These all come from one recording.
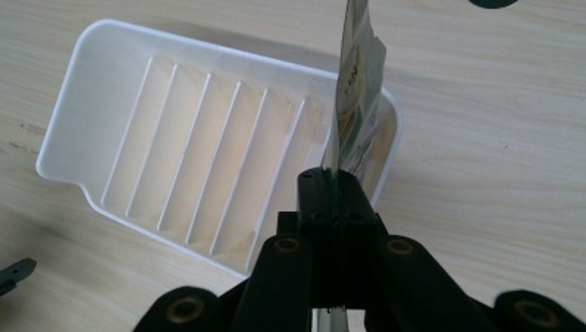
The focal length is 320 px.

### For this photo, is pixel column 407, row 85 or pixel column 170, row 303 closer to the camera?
pixel column 170, row 303

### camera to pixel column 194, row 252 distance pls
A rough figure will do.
23 cm

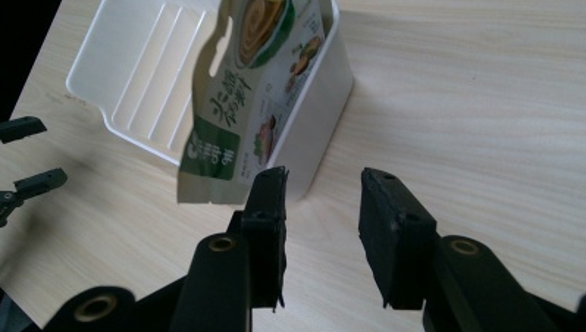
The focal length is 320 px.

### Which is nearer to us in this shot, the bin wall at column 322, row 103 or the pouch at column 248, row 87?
the pouch

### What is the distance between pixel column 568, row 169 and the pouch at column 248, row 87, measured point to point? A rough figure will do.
21 cm

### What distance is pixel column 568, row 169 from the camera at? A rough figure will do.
21 cm

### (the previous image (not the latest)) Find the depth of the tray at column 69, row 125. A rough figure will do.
23 cm

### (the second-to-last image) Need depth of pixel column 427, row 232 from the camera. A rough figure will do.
24 cm

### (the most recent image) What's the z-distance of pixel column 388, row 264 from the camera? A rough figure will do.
8 cm

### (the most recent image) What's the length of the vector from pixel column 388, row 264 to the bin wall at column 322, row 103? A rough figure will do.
16 cm

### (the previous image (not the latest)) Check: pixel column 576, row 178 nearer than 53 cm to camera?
yes

